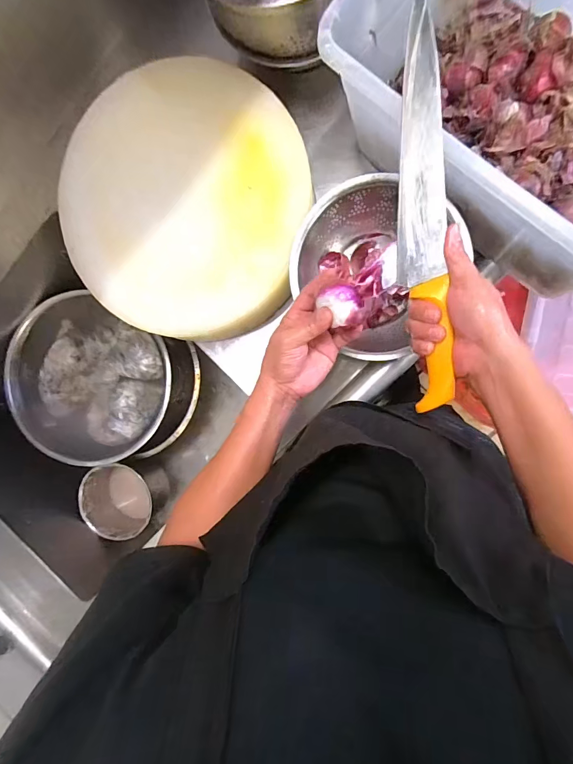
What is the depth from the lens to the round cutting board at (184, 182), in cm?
52.4
